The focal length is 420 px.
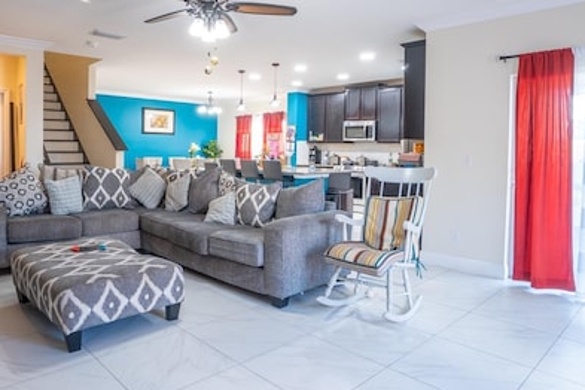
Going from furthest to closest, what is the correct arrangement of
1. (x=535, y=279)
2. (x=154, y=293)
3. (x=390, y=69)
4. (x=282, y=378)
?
(x=390, y=69), (x=535, y=279), (x=154, y=293), (x=282, y=378)

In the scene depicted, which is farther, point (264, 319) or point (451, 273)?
point (451, 273)

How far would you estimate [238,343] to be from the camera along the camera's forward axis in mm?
2600

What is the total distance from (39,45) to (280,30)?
10.4ft

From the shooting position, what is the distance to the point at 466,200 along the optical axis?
4230 mm

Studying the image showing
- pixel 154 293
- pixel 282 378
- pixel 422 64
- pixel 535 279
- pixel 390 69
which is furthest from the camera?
pixel 390 69

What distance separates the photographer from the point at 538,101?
3.68 meters

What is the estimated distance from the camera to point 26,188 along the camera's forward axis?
399 centimetres

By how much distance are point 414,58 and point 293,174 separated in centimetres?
202

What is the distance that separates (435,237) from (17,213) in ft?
13.6

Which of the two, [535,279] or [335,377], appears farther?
[535,279]

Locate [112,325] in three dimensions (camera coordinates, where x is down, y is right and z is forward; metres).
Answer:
(0.85, -1.20, 2.79)

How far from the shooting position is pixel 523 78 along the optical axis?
3752 millimetres

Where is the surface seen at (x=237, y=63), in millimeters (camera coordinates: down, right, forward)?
(-2066, -873, 6382)

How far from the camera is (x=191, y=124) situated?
1125 cm

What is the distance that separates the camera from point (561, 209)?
3.64 metres

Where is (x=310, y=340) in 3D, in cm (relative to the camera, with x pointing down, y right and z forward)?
(88, 10, 268)

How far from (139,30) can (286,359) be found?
3968mm

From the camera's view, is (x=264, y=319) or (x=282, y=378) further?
(x=264, y=319)

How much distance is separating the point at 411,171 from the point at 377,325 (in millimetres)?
1268

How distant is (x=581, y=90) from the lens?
350 centimetres

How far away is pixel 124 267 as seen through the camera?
266 cm

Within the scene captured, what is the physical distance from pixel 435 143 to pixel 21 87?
529 cm
